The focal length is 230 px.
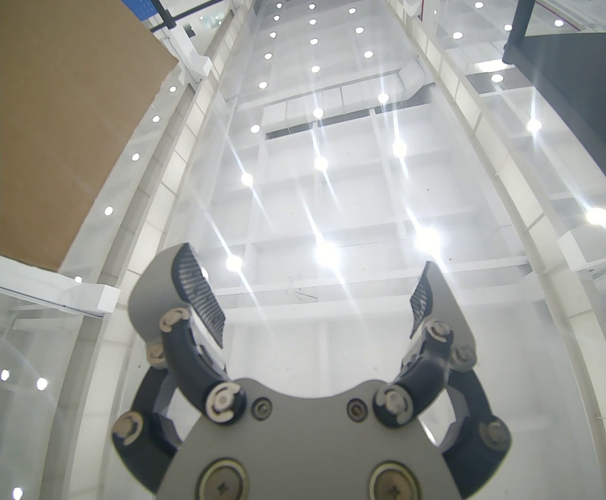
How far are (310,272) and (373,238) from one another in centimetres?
208.9

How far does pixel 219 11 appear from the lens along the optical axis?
9170mm

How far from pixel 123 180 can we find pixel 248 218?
15.287 ft

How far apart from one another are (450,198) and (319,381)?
6.123 m

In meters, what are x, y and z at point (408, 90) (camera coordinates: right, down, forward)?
(3.486, -5.615, 7.693)

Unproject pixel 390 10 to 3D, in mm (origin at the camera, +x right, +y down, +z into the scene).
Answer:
(3289, -9746, 8409)

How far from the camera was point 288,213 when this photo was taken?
736.0 cm

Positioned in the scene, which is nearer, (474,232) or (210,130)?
(474,232)

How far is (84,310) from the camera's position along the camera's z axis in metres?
5.481

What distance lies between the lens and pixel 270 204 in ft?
24.922

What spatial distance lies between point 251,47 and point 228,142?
5348mm

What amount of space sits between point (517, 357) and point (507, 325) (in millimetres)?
677

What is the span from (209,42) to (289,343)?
12.627 metres

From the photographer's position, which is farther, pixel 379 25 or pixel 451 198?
pixel 379 25

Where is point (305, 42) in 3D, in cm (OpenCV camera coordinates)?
(-16.0, -892.5, 927.1)

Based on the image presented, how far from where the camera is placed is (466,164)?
6.257m

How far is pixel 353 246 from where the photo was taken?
665.8 cm

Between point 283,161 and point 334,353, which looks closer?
point 334,353

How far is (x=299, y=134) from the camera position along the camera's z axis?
824.7 cm

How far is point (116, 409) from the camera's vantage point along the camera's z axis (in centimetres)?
562.4

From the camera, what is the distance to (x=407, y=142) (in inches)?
280.33
